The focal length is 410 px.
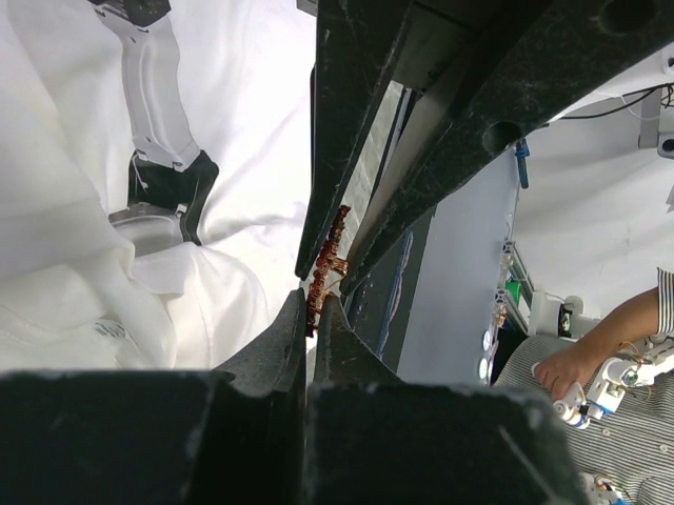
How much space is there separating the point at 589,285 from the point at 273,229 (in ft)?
5.656

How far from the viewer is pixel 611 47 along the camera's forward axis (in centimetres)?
7.0

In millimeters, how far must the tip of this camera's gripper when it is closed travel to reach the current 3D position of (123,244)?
98

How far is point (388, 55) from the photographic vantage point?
8.4cm

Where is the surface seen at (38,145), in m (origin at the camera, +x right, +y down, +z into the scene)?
(-0.104, -0.038, 0.143)

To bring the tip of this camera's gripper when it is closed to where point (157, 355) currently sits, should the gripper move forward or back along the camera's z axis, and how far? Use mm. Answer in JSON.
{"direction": "forward", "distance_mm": 72}

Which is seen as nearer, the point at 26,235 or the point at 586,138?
the point at 26,235

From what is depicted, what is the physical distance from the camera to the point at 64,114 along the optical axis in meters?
0.214

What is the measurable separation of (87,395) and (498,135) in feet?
0.302

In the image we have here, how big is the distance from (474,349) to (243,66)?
0.675 meters

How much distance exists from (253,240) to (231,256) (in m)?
0.023

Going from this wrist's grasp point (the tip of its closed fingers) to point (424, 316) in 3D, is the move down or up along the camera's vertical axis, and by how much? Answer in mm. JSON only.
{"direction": "down", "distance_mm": 71}

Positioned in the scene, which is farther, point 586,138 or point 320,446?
point 586,138

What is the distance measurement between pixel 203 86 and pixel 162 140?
2.11 inches

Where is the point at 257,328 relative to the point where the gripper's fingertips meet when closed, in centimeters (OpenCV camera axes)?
(-4.9, 3.5, 14.3)

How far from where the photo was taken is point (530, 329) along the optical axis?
1.074 m

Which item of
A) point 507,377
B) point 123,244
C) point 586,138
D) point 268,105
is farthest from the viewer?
point 586,138

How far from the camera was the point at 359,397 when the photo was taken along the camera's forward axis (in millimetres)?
33

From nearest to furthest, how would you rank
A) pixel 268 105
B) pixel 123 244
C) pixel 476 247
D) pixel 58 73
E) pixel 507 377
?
1. pixel 123 244
2. pixel 58 73
3. pixel 268 105
4. pixel 476 247
5. pixel 507 377

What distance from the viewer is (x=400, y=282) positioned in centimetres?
52.5

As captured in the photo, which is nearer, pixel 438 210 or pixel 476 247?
pixel 438 210

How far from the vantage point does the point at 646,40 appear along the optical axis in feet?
0.222

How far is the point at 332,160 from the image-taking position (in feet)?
0.353

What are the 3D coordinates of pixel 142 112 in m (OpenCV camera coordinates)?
(-0.118, -0.087, 0.250)

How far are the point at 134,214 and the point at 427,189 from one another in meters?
0.198

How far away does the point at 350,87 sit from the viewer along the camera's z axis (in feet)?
0.301

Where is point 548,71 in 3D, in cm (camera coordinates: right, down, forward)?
(4.0, -3.5, 7.7)
